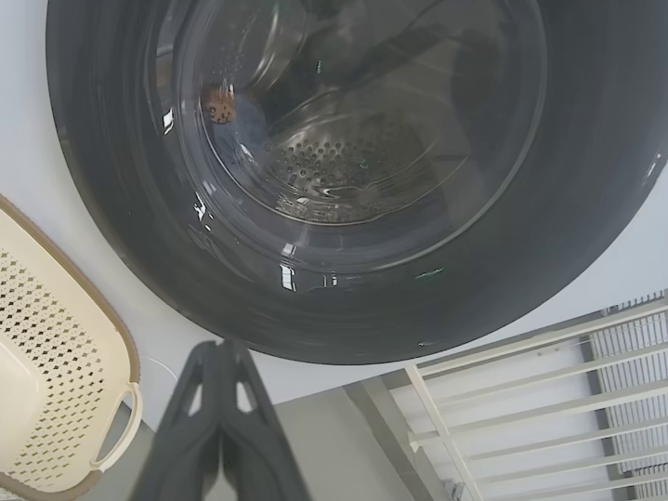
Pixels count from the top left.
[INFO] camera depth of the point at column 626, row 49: 341 millimeters
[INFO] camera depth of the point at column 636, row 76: 344 millimeters
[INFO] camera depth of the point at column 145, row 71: 333 millimeters
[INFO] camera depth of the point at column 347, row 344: 437 millimeters
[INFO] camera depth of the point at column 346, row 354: 438 millimeters
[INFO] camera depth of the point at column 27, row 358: 459 millimeters
